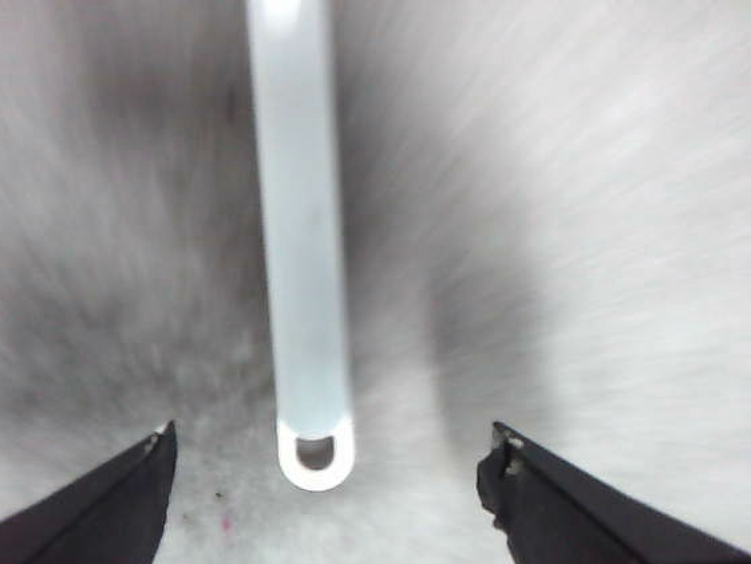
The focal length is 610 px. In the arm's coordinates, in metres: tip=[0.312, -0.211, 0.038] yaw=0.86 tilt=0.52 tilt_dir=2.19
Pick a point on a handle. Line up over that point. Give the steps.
Handle: pixel (296, 240)
Where the gripper would land: (317, 439)
Offset right in the picture ≈ -0.007 m
Offset up in the picture ≈ 0.054 m
Picture right, in the arm's axes = (cos(yaw), sin(yaw)) = (cos(0.86), sin(0.86)) = (0.652, 0.758)
Picture up, in the arm's axes = (-sin(yaw), cos(yaw)) = (-0.758, 0.652)
Move = offset right · picture right + offset up · picture up = -0.007 · (0.652, 0.758) + 0.054 · (-0.758, 0.652) = (-0.045, 0.030) m
Target = tip + move = (0.312, -0.211) + (-0.045, 0.030) = (0.267, -0.181) m
Distance to move = √((-0.045)² + 0.030²) = 0.054 m
Already lined up (within 0.02 m)? 0.054 ≥ 0.02, so no
